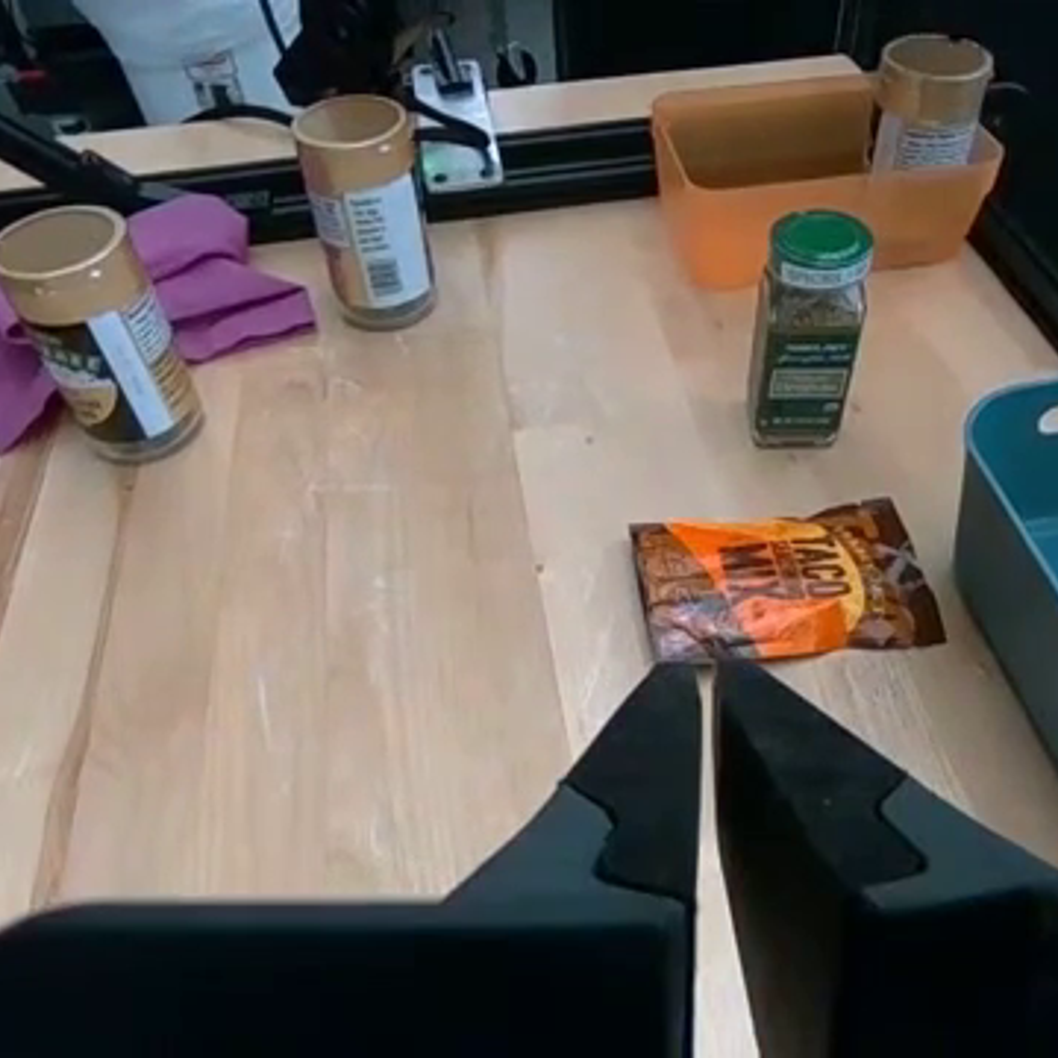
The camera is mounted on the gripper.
the green-lidded jar span across: 4.7 cm
proximity winner the packet at <768, 589> vs the orange bin: the packet
the green-lidded jar at <809, 333> ↔ the orange bin at <762, 145> distance: 27.1 cm
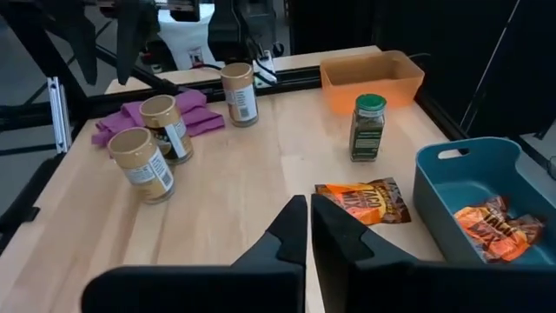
proximity winner the orange bin at <380, 73> vs the dark-green jar: the dark-green jar
the blue bin at <458, 181> ↔ the orange bin at <380, 73> distance: 33.8 cm
